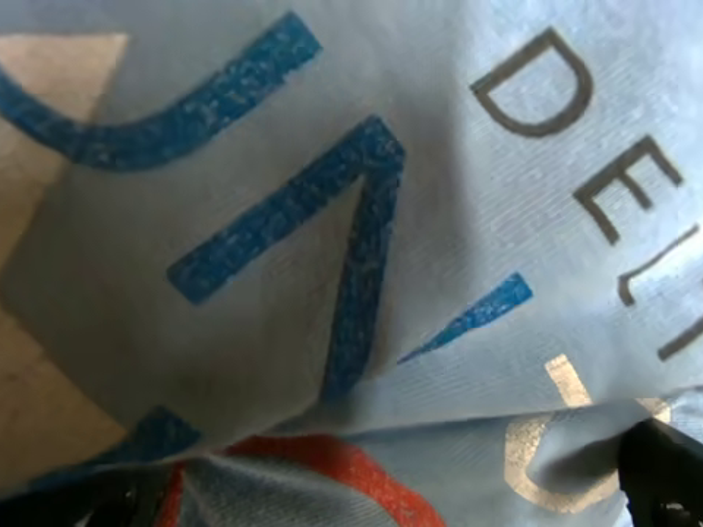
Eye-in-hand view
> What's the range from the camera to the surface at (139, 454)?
Around 3.2 in
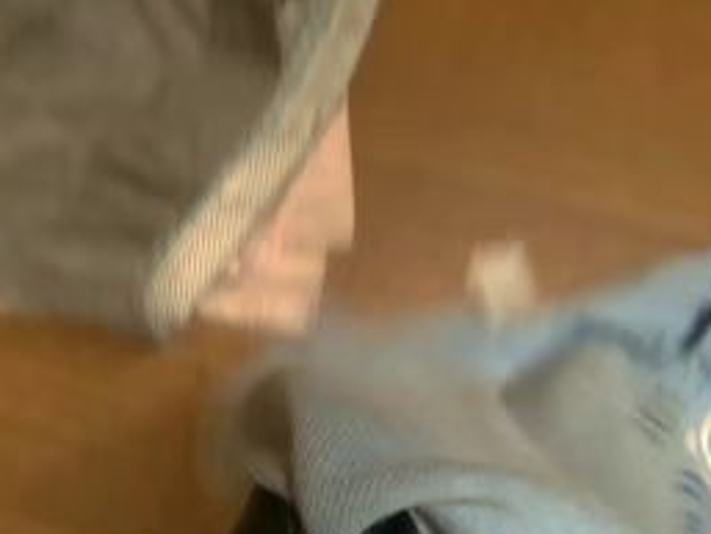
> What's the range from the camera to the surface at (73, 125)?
Around 14.5 in
